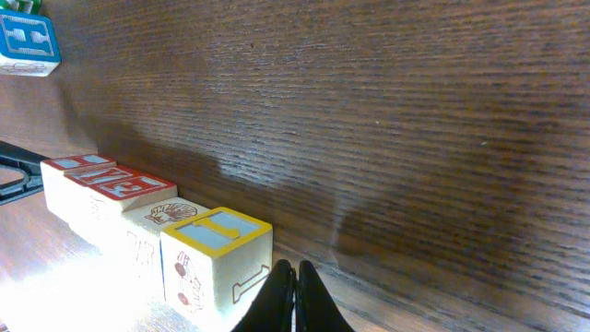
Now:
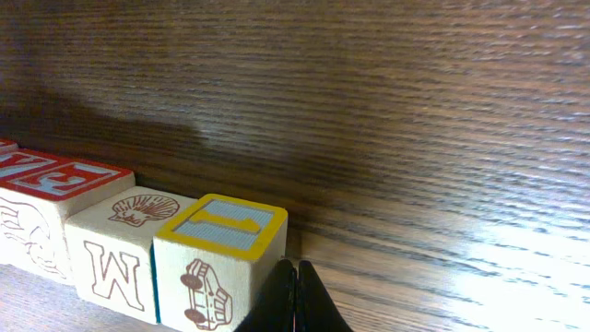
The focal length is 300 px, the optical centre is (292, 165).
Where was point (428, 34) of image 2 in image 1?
[257, 81]
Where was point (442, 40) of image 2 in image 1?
[264, 85]
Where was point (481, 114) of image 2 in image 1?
[293, 137]
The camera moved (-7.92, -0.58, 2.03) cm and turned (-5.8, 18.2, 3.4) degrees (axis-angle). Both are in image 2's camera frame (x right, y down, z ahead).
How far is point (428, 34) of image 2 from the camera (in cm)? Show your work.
In image 1: (257, 81)
Lens distortion: small
Corrected for the turn = (257, 81) rotated by (5.8, -18.2, -3.4) degrees = (143, 42)
Shift in x = 143 - 428 = -285 px
Pixels from centre = 143 - 292 = -149 px
Depth = (focal length * move right - pixels from centre * move ahead) / shift = (300 * (-7.92) - (-149) * 2.03) / (-285) = (-2376 - (-302.47)) / (-285) = -2073.53 / (-285) = 7.3 cm
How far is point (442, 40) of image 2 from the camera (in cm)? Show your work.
In image 1: (264, 85)
Lens distortion: small
Corrected for the turn = (264, 85) rotated by (5.8, -18.2, -3.4) degrees = (152, 47)
Shift in x = 152 - 442 = -290 px
Pixels from centre = 152 - 292 = -140 px
Depth = (focal length * move right - pixels from centre * move ahead) / shift = (300 * (-7.92) - (-140) * 2.03) / (-290) = (-2376 - (-284.2)) / (-290) = -2091.8 / (-290) = 7.2 cm
